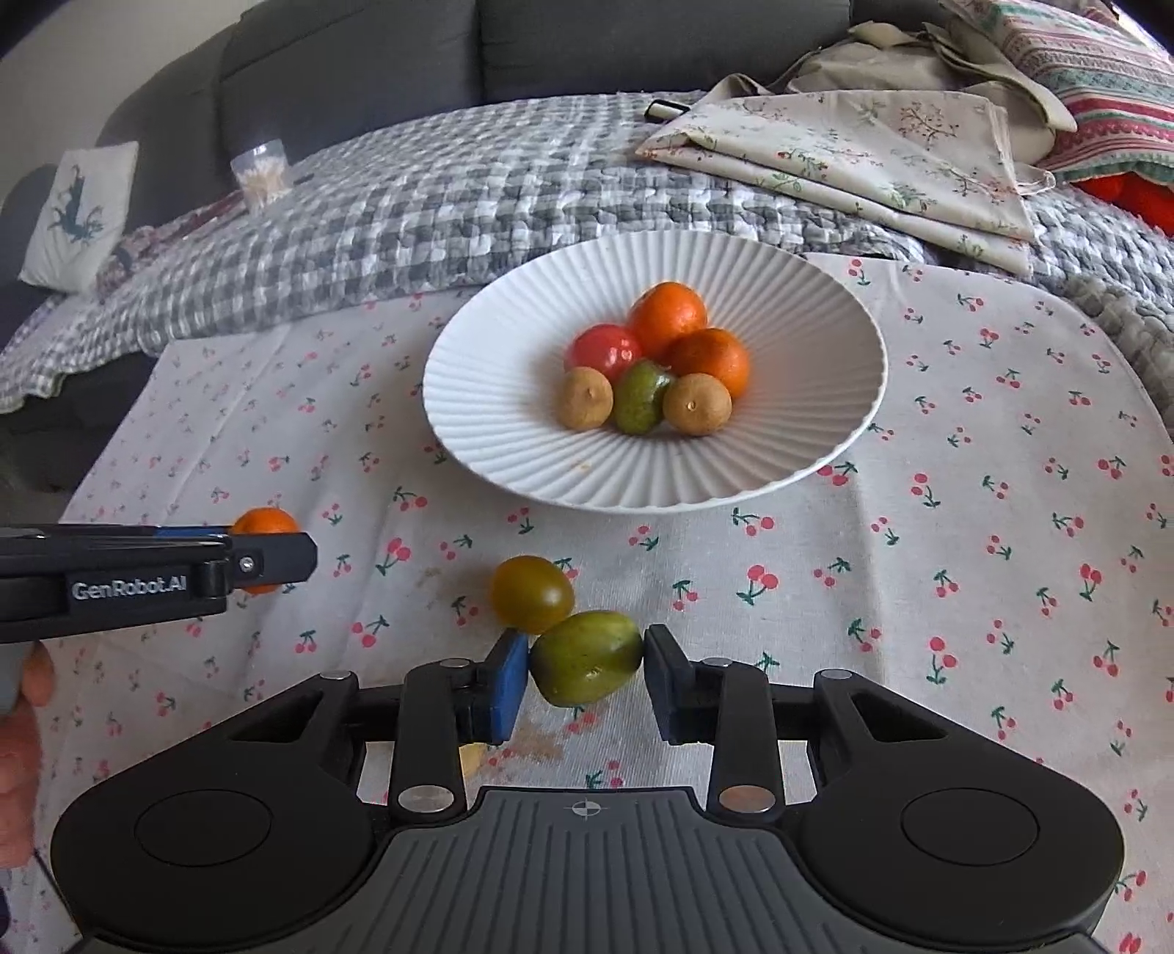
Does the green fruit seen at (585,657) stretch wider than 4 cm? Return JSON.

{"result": false}

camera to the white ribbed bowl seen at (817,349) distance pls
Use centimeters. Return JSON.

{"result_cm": 23.7}

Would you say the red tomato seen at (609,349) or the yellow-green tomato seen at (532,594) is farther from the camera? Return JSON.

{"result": "red tomato"}

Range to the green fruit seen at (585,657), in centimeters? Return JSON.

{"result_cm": 12.8}

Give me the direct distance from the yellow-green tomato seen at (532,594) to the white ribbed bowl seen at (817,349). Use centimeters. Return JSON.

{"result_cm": 17.3}

